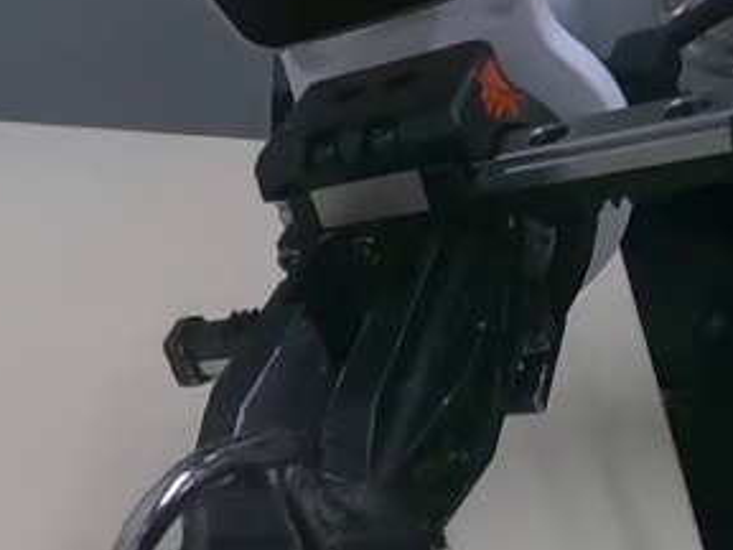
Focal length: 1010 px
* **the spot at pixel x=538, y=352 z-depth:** 17.7 centimeters.
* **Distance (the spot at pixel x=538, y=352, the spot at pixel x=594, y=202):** 2.9 centimeters.
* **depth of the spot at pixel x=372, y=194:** 16.4 centimeters.
